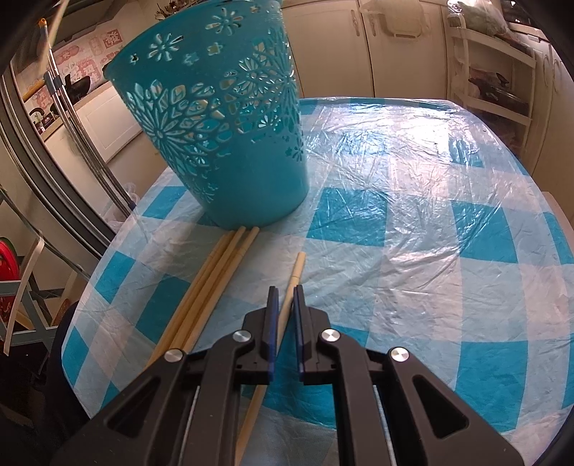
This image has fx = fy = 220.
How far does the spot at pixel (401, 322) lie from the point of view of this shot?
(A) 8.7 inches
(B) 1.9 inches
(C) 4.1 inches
C
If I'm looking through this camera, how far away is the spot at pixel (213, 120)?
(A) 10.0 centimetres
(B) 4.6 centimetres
A
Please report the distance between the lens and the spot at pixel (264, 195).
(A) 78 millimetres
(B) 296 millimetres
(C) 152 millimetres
C
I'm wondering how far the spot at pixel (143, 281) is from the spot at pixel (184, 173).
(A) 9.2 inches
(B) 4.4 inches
B
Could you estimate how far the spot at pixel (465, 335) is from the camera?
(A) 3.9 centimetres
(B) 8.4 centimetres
B
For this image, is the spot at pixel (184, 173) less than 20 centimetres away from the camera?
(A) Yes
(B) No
A
